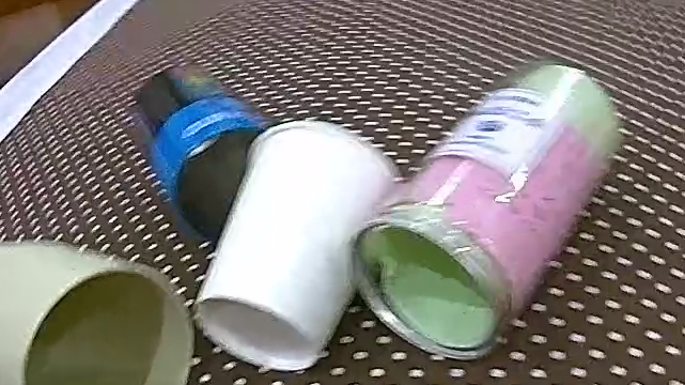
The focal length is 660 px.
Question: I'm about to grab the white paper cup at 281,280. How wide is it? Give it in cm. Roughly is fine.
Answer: Around 5 cm

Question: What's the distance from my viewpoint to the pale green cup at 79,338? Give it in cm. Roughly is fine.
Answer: Around 28 cm

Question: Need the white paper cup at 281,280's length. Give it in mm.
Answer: Around 107 mm

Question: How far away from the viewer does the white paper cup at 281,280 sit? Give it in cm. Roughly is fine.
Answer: Around 25 cm

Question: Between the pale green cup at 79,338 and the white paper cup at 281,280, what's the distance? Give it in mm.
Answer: Around 95 mm

